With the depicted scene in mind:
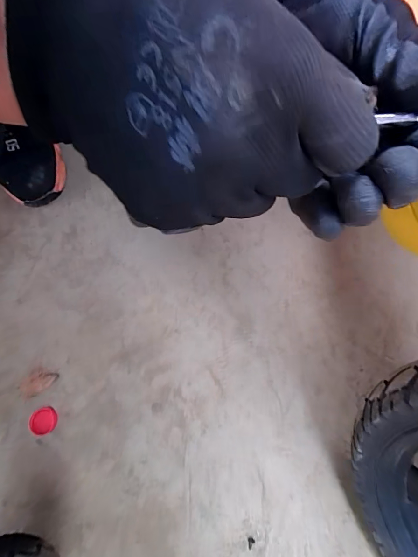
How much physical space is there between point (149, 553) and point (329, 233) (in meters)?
0.446

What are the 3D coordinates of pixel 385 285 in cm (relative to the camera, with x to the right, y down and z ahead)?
(25.0, 1.0, 47.6)

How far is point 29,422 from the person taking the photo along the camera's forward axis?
43.5cm

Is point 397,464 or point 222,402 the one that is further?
point 222,402

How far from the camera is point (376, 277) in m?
0.479

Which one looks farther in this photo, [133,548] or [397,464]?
[133,548]

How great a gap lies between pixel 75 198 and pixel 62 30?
45.7cm

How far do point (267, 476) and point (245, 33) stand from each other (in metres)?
0.458

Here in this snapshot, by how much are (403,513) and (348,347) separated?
0.184 meters

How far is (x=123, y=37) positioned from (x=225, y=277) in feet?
1.306

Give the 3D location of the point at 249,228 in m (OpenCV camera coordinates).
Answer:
(0.061, -0.075, 0.501)

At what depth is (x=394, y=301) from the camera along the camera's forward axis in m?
0.469

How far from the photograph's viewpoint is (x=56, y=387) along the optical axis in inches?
17.64

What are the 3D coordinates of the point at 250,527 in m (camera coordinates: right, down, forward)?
(0.050, 0.300, 0.403)

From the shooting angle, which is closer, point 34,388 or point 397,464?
point 397,464

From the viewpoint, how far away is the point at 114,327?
47.3 cm

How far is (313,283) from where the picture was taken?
1.576 feet

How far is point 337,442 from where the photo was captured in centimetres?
42.6

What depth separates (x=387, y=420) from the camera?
29.0 centimetres

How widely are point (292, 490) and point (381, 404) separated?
0.645 feet

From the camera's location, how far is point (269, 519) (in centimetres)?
40.6
